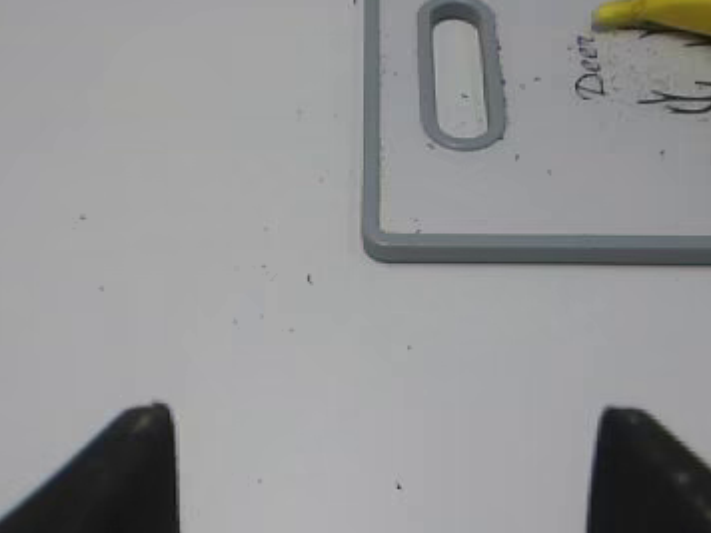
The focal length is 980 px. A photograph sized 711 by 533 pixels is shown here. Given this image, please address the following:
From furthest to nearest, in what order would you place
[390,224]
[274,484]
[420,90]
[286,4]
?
[286,4], [420,90], [390,224], [274,484]

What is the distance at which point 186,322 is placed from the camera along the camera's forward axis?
1.323 feet

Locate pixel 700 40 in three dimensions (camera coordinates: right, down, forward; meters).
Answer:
(0.173, -0.113, 0.488)

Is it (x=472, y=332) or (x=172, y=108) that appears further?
(x=172, y=108)

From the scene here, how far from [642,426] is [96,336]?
0.32 meters

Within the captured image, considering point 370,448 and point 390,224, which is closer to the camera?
point 370,448

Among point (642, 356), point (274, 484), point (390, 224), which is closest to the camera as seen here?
point (274, 484)

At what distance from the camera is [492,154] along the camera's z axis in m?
0.45

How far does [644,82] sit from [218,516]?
0.28 meters

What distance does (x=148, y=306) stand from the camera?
0.41 meters

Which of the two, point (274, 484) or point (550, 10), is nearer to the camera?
point (274, 484)

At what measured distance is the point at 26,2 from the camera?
1.714ft

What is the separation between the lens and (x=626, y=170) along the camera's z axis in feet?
1.44

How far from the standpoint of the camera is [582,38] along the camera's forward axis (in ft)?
1.61

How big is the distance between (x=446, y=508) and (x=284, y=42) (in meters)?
0.26

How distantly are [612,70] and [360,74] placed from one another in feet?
0.41

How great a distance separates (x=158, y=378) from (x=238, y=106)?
5.93 inches

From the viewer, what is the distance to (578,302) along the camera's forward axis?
407 mm

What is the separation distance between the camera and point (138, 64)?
0.49 metres

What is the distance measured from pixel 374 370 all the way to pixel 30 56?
252 millimetres

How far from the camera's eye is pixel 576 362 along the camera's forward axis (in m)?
0.39

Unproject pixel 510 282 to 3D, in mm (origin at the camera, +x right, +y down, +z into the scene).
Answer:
(65, 7, 413)

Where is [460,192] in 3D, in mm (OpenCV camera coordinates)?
(47, -33, 435)
